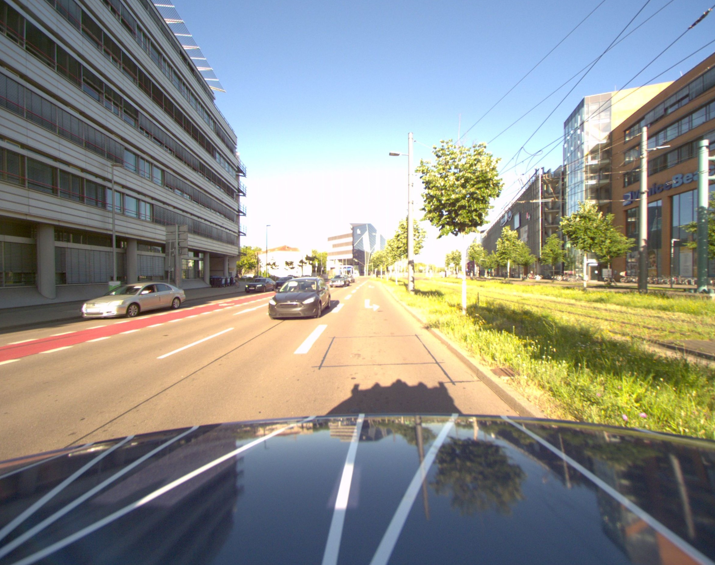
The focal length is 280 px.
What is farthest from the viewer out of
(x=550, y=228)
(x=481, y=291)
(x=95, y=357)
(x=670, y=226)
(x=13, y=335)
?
(x=550, y=228)

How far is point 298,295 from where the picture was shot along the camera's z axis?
33.0 feet

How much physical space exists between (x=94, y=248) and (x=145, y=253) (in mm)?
4713

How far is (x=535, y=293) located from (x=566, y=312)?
8905mm

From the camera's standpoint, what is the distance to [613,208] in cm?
4196

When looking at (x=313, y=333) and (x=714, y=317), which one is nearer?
(x=313, y=333)

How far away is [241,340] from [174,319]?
6.16 meters

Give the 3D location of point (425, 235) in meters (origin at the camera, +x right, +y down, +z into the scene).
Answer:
(4.75, -3.28, 19.10)

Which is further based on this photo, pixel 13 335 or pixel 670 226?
pixel 670 226

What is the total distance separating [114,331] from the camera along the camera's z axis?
31.0 ft

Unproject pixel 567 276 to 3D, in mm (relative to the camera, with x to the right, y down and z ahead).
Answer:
(37610, -1101, 48702)

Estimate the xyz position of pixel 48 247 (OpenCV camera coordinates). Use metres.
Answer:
(-16.12, -1.86, 14.66)

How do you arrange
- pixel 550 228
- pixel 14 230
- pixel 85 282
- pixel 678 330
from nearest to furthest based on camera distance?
pixel 678 330 < pixel 14 230 < pixel 85 282 < pixel 550 228

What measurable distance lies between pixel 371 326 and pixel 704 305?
1509 cm

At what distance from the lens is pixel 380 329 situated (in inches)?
322

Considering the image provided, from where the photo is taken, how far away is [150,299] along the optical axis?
42.4ft

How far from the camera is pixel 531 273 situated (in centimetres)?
6047

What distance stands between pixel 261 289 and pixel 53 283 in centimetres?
1323

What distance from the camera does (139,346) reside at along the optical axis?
23.6 feet

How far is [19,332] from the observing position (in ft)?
33.1

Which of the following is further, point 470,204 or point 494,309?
point 494,309

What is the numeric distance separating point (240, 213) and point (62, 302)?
32.6m

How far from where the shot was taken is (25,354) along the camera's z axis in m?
6.86
